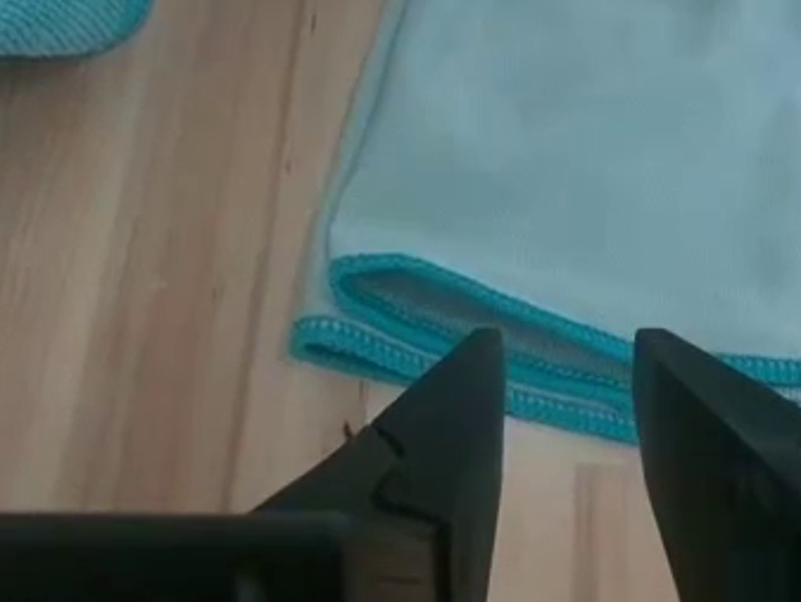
1. Please state the horizontal and vertical adjustment that aligns the gripper's axis with the pale blue towel at (707, 101).
Right 1.9 inches / up 0.5 inches.
